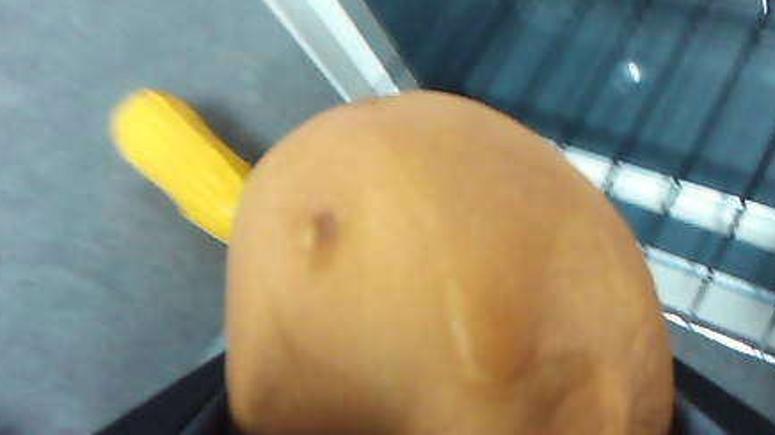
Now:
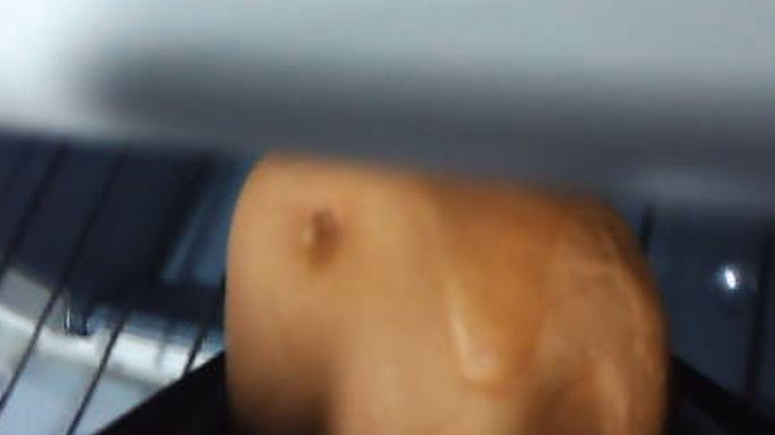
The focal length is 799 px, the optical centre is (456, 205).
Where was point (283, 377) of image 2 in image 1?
moved
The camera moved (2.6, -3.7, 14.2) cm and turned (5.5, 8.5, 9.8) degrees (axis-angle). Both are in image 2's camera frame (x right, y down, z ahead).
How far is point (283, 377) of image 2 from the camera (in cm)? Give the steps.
Same point in image 1: it moved, so can't triangulate
Depth ~ 9.3 cm
